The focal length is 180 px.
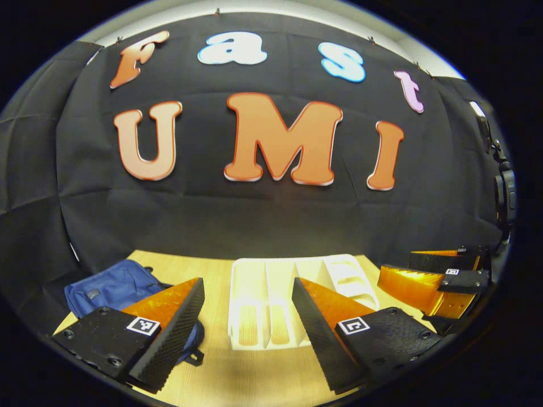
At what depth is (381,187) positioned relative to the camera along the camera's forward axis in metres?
0.634

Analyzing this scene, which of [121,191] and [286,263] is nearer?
[286,263]

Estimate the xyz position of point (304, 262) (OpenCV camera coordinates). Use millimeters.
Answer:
(89, 174, 447)

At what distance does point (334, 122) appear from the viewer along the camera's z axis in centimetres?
51.6

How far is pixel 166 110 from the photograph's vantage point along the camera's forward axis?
1.444 ft

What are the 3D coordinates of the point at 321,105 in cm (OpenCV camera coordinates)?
(17.4, -35.8, 49.3)

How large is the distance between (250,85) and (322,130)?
28.0 cm

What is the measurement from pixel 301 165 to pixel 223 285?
53.6cm

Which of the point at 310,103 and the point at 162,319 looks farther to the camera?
the point at 310,103

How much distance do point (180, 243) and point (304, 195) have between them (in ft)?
1.790

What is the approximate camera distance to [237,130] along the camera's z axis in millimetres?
500

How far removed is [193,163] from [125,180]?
1.039 ft

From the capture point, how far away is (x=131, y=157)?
0.488m

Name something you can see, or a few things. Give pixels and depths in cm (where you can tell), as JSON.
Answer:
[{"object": "wooden bench", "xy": [245, 373]}, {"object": "white bookshelf", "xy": [274, 299]}, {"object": "blue schoolbag", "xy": [115, 285], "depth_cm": 32.6}]

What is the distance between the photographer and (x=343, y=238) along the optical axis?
727 mm

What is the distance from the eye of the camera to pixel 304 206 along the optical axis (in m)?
0.643

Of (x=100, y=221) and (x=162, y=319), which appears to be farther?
(x=100, y=221)

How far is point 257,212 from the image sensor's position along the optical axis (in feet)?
2.082
